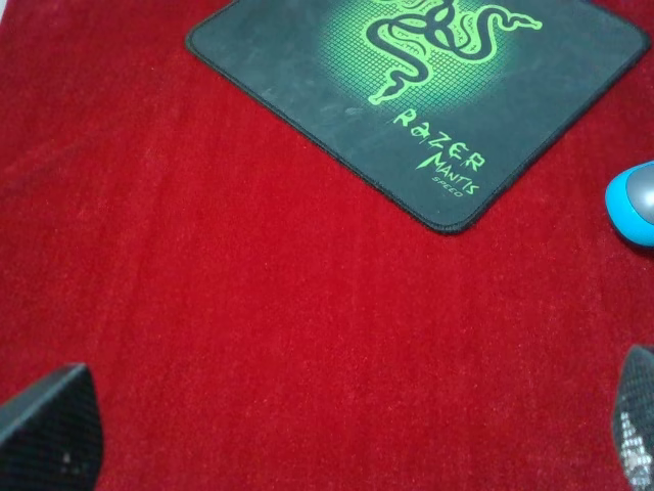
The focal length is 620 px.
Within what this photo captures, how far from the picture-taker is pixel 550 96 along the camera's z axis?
0.449m

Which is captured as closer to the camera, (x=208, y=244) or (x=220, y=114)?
(x=208, y=244)

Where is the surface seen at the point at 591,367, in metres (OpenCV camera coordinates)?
(0.148, 0.070, 0.350)

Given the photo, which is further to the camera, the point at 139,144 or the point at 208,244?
the point at 139,144

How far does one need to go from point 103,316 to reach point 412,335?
0.186 m

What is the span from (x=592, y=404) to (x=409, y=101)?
23.6 cm

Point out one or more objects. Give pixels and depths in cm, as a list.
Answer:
- mouse (636, 202): 37.1 cm

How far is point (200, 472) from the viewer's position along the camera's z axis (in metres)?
0.331

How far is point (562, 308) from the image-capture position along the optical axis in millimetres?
369

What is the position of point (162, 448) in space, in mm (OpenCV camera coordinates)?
(-88, 111, 338)

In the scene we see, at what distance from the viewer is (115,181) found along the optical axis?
1.416 ft

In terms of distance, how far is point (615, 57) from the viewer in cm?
46.5

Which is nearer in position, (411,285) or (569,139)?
(411,285)

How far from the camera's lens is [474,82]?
0.459 metres

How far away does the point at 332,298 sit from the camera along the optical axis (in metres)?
0.378

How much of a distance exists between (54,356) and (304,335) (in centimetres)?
14.6

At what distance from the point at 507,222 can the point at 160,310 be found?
225 mm

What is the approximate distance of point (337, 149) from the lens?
0.433 meters
